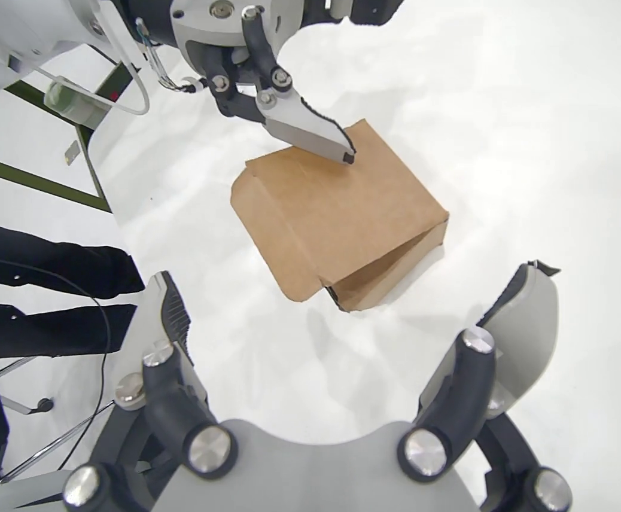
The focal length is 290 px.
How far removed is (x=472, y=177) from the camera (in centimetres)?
21.8

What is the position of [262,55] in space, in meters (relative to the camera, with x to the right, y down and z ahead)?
(-0.024, -0.095, 0.134)

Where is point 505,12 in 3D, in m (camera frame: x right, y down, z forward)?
(0.166, -0.209, 0.220)

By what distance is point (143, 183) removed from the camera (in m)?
0.387

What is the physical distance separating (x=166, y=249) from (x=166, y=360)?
1.007 ft

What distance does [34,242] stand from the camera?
0.753 m

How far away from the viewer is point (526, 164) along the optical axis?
0.203 meters

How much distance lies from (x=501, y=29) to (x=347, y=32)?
0.145 m

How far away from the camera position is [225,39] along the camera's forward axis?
138 mm

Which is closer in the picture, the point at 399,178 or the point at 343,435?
the point at 399,178

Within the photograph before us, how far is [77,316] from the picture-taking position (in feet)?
2.639

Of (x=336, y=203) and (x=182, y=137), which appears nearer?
(x=336, y=203)

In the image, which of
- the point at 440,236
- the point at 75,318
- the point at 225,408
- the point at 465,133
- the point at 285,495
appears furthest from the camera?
the point at 75,318

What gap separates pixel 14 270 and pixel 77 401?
3.070 ft

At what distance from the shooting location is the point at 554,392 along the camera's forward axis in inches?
7.03

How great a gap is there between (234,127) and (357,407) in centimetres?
31.8

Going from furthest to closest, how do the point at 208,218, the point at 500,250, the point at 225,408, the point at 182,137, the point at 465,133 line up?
the point at 182,137
the point at 208,218
the point at 225,408
the point at 465,133
the point at 500,250

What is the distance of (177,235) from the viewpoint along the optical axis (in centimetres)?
34.8

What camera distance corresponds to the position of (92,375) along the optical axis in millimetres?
1297

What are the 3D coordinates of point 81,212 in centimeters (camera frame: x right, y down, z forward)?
(-125.3, -23.8, 157.9)

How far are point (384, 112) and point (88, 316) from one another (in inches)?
37.17

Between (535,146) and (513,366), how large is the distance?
0.690 feet

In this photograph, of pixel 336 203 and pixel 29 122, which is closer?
pixel 336 203
